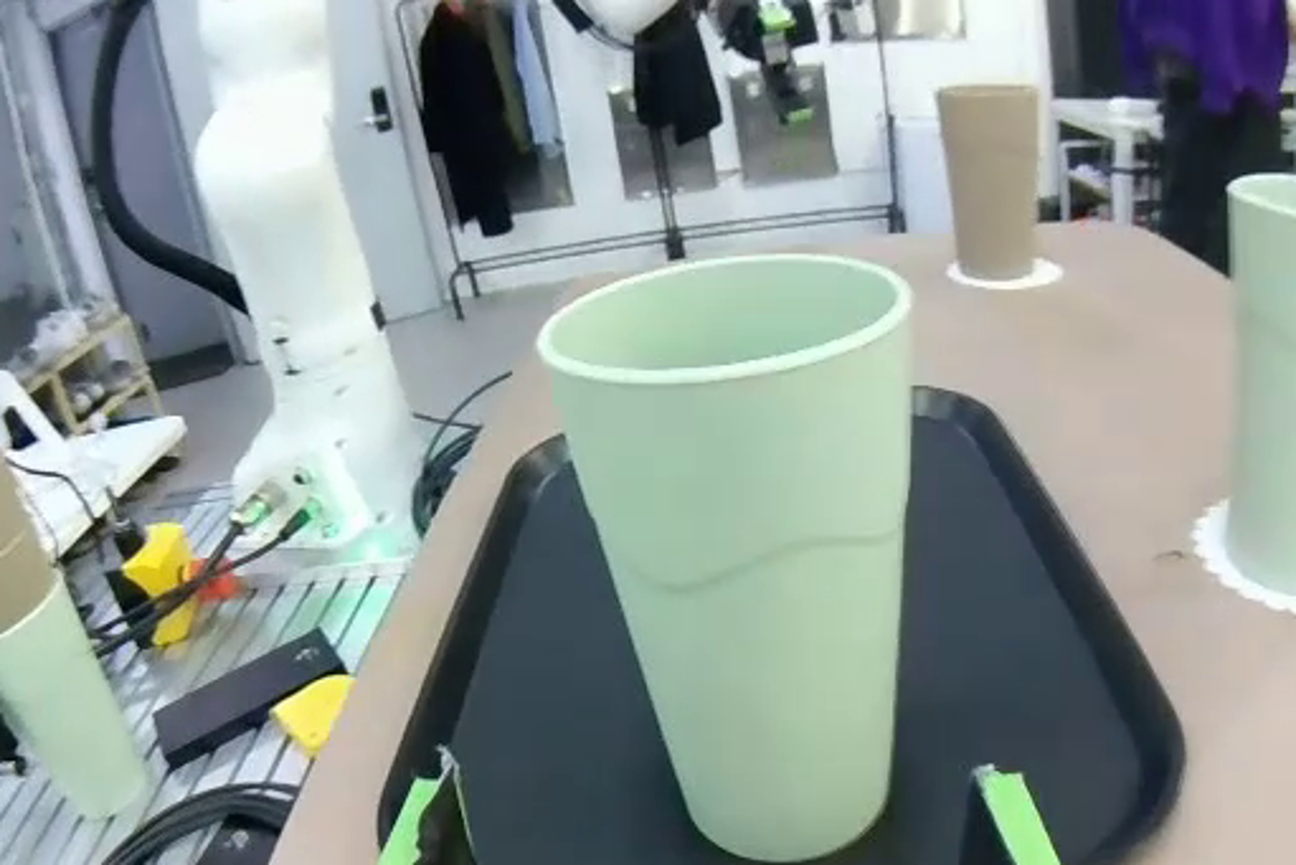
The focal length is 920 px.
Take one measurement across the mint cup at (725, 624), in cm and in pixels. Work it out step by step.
Physical size ≈ 16.9 cm
Opposite edges: (725, 260), (725, 848)
Size in pixels = 848 - 260 = 588 px
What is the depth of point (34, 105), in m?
2.786
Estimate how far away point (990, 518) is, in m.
0.402
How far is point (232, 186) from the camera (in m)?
0.574
